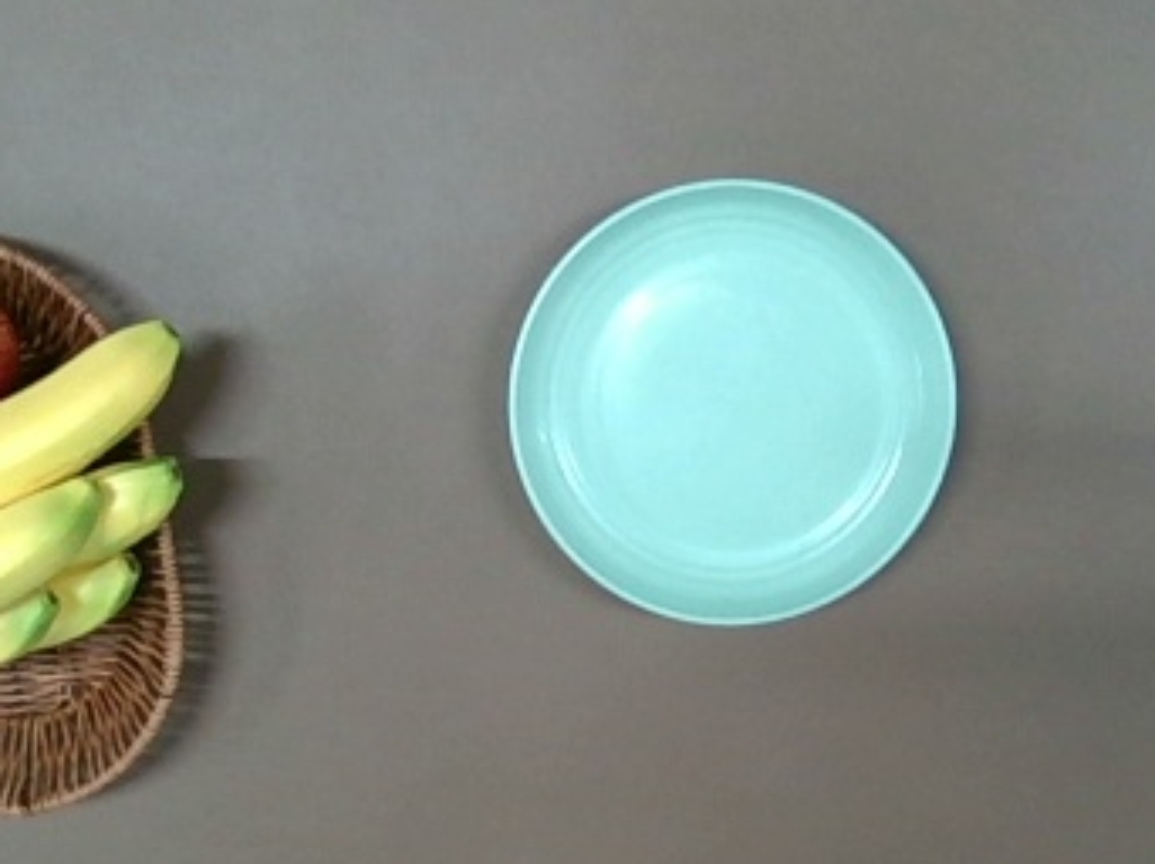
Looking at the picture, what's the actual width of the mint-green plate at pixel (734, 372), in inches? about 7.8 inches
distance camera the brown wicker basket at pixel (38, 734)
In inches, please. about 25.4 inches
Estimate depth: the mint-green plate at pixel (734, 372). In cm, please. about 60.0 centimeters
